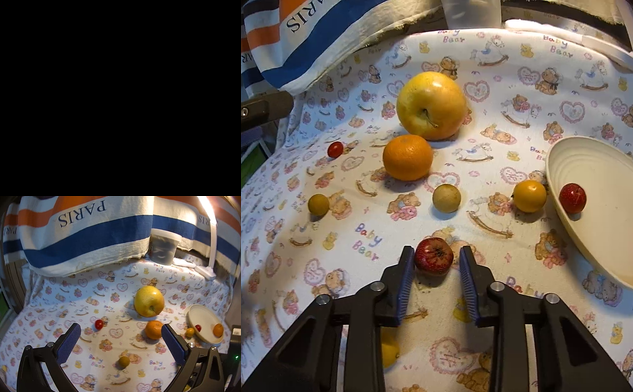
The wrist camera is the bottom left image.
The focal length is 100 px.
Is the distance from the camera to the point at (x=104, y=275) smaller than the distance from the camera to the white lid near (x=166, y=234)? Yes or no?
No.

How far off is the point at (x=82, y=346) from whoever took this picture?
Approx. 185 millimeters.

Give me the depth of the point at (x=77, y=229).
Approx. 179 millimeters.

checking depth order, the point at (x=88, y=346) or the point at (x=148, y=338) nearer the camera?
The point at (x=88, y=346).

